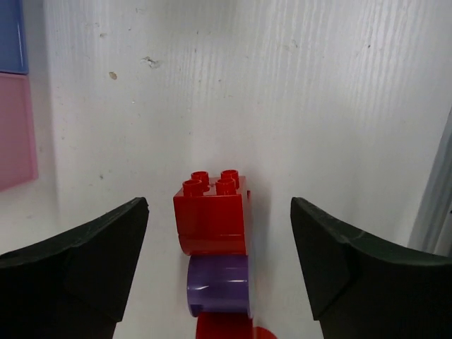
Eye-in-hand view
- From the viewpoint of someone looking back toward the camera, is the blue bin near (13, 49) on their right or left?
- Right.
- Which side edge of the image, left or right, would the pink bin near (18, 147) reach if pushed sideways along the longest route out?
- Right.
